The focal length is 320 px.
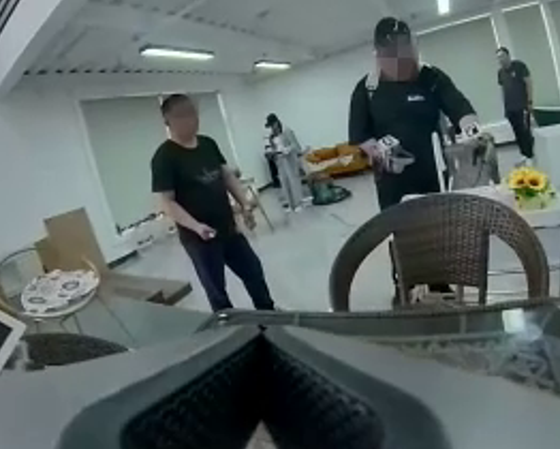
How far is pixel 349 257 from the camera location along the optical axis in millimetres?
922

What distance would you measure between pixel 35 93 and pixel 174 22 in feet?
6.71

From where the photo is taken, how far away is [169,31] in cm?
310.3

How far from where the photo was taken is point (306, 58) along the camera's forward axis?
5.12 meters

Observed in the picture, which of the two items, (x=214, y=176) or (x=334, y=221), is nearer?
(x=214, y=176)

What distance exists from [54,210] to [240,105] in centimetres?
388.1

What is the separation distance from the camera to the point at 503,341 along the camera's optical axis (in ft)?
1.23

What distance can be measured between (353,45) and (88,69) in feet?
13.86

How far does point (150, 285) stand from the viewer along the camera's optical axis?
9.556 feet

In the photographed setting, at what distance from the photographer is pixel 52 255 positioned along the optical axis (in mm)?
3420

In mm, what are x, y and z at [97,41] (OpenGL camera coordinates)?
(-2067, 1986, -2922)

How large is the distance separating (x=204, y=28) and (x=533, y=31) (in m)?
4.91

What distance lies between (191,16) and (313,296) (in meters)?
3.12

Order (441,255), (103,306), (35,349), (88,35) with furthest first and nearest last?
(88,35) → (103,306) → (441,255) → (35,349)

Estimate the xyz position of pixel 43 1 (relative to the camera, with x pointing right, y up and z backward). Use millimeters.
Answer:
(-1809, 1622, -1720)

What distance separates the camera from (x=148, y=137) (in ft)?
15.46

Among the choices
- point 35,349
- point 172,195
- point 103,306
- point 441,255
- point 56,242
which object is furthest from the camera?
point 56,242

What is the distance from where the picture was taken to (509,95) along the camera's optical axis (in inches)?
136.43

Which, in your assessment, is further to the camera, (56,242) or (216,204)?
(56,242)

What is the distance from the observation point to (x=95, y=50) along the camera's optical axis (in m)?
3.12

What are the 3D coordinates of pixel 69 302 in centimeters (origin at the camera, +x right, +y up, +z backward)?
(-96.0, -39.1, -134.2)

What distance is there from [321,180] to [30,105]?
4145 mm

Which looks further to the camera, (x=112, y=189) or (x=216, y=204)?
(x=112, y=189)
